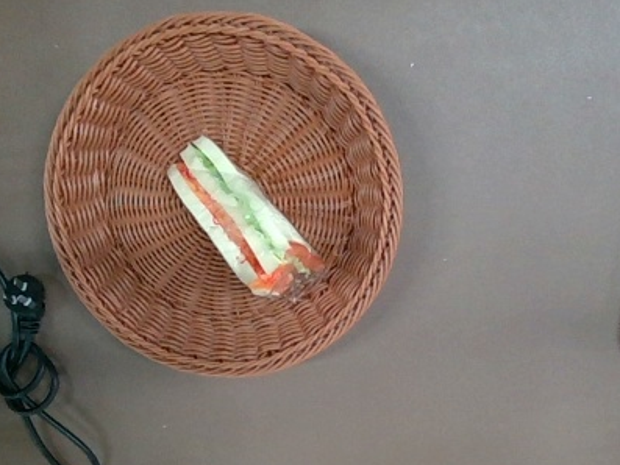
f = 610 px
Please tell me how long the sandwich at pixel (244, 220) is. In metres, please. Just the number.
0.155
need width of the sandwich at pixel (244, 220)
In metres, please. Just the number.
0.053
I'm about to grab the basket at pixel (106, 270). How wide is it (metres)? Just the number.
0.290
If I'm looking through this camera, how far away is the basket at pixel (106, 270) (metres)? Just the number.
0.537
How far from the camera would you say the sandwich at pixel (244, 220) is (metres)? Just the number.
0.453
